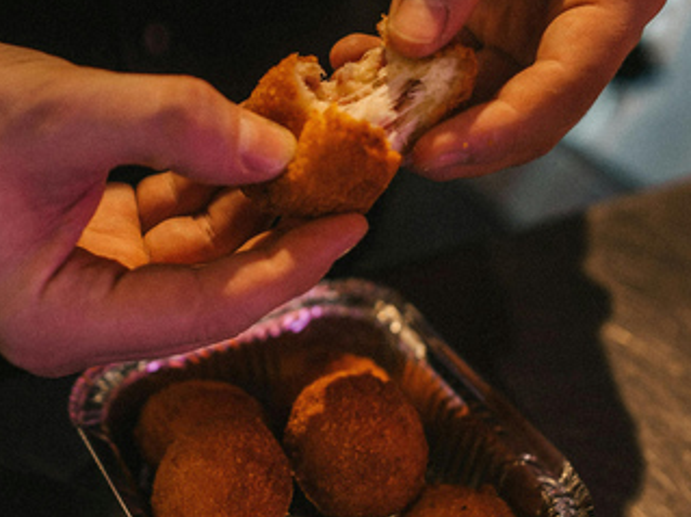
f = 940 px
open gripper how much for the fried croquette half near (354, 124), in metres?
0.040 metres
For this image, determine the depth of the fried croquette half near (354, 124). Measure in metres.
0.245 metres
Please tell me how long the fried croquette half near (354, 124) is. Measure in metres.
0.072 metres
